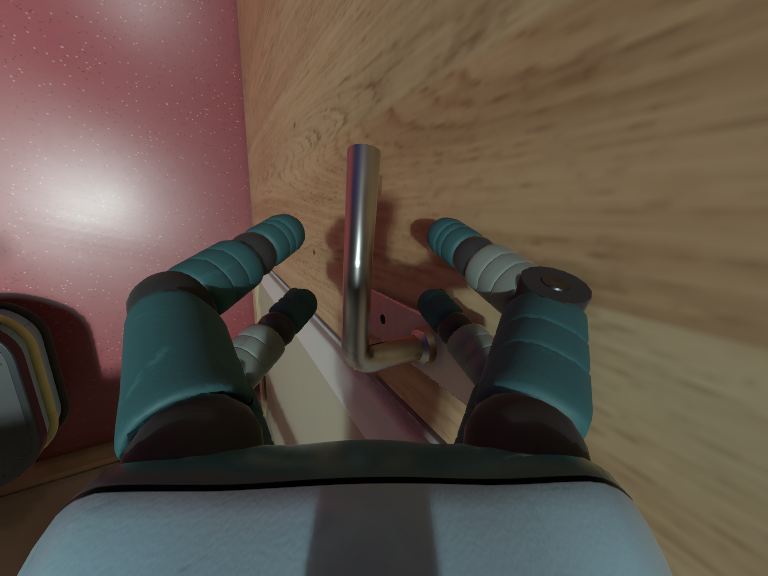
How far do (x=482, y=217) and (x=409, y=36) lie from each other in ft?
0.450

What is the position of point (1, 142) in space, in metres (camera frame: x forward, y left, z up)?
(0.695, 0.963, 0.366)

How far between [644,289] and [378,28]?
0.812 feet

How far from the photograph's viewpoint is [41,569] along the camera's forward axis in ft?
0.085

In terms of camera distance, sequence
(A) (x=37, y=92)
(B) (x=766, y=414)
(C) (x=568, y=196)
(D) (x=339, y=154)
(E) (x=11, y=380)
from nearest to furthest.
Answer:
(B) (x=766, y=414), (C) (x=568, y=196), (D) (x=339, y=154), (E) (x=11, y=380), (A) (x=37, y=92)

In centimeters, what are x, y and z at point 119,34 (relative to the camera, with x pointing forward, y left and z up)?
(75.3, 72.2, 69.2)

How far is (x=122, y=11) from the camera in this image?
29.39 inches

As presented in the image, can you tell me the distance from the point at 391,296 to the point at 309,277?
23.9 centimetres

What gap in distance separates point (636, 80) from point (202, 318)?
0.472ft

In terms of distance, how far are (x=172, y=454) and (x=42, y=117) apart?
3.913 ft

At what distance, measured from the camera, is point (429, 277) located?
185 millimetres

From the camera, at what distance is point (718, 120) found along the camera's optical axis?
0.246ft

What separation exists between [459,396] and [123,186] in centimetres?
112.0

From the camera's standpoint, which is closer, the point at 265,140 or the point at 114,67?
the point at 265,140

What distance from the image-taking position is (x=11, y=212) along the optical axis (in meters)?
0.729

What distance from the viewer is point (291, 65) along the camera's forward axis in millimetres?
414

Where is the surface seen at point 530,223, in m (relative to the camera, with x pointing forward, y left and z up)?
(0.122, -0.065, 0.029)

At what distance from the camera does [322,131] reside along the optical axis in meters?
0.329

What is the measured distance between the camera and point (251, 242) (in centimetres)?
9.1

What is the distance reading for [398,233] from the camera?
21.1 centimetres

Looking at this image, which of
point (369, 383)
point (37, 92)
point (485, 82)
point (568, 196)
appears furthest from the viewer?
point (37, 92)

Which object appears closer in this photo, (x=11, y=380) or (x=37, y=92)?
(x=11, y=380)
